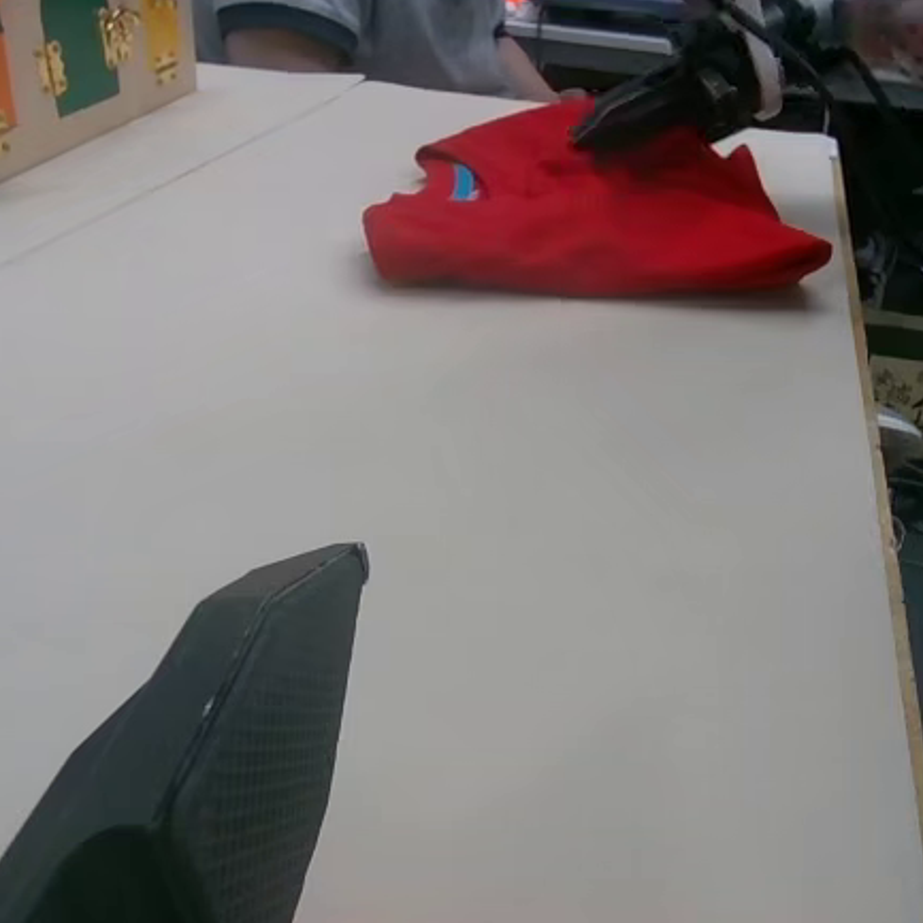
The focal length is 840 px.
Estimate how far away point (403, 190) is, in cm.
51.4
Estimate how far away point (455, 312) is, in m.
0.378
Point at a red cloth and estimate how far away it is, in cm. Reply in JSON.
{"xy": [668, 218], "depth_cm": 43.0}
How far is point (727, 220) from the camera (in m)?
0.423
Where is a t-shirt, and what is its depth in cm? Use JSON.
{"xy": [412, 37], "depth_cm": 88.4}
